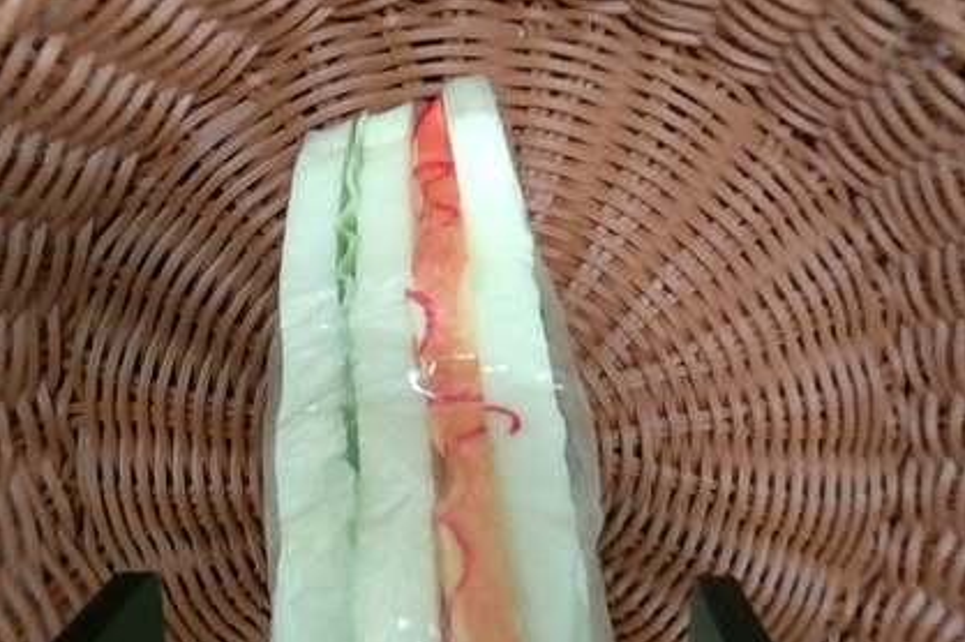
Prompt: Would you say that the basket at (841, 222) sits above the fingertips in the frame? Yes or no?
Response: Yes.

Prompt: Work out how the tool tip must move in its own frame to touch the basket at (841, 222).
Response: 3.9 inches right, 2.4 inches up, 2.8 inches forward.

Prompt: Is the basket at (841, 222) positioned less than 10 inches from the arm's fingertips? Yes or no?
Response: Yes.

